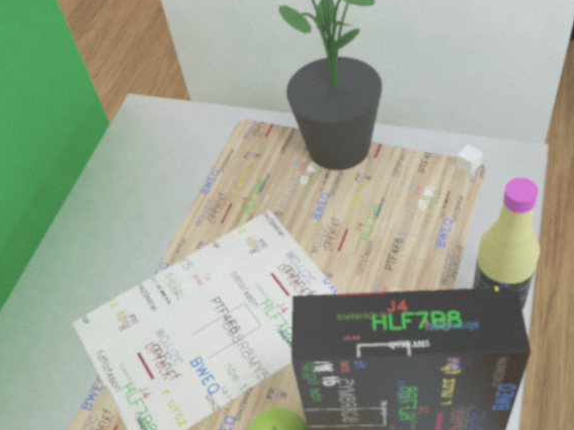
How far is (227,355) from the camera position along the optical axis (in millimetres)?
868

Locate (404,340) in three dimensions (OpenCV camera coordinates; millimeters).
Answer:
(88, 95, 549)

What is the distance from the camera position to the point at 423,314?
56.1cm

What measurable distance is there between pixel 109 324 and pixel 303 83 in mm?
404

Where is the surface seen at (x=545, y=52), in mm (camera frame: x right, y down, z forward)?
(399, -252, 1130)

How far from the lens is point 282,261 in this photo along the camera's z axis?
943mm

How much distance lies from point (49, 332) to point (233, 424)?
0.276 meters

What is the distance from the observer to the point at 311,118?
93.4cm

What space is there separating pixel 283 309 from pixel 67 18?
2.052m

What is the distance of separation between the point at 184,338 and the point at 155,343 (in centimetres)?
3.7

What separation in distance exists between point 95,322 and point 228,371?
0.626 feet

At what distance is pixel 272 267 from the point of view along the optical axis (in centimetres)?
93.9

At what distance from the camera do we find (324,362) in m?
0.554

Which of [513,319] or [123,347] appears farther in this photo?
[123,347]

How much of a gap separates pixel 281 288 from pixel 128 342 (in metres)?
0.201

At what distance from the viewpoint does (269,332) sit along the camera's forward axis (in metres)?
0.881

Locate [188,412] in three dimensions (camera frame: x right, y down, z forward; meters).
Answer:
(-0.112, 0.226, 0.829)

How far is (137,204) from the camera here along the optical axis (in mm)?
1032

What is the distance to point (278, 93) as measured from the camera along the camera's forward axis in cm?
136.7
